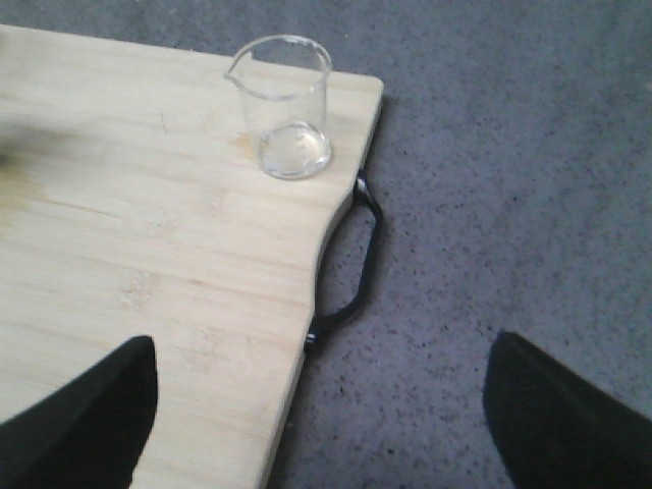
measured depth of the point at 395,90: 34.4 centimetres
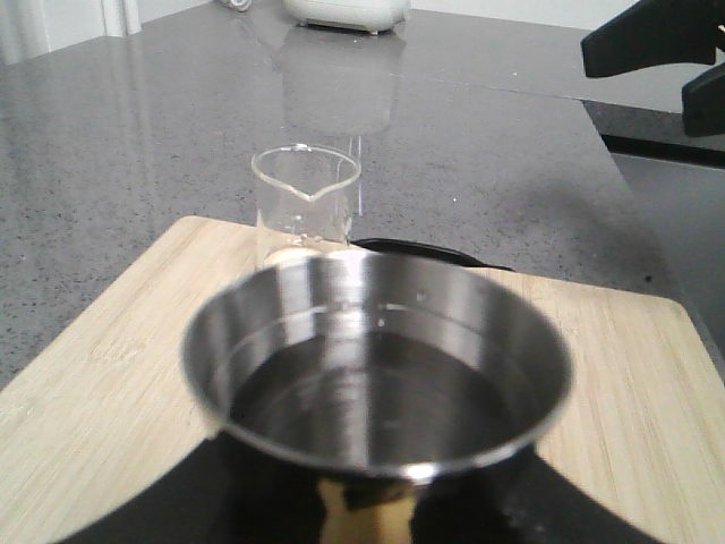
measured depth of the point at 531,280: 30.1 centimetres
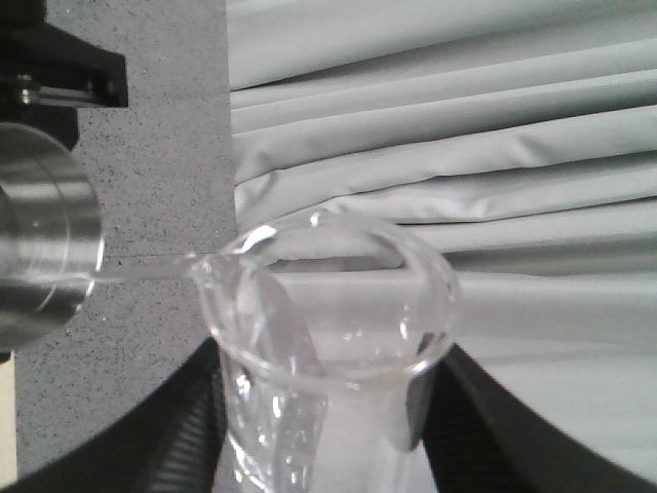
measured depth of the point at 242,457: 8.5 centimetres
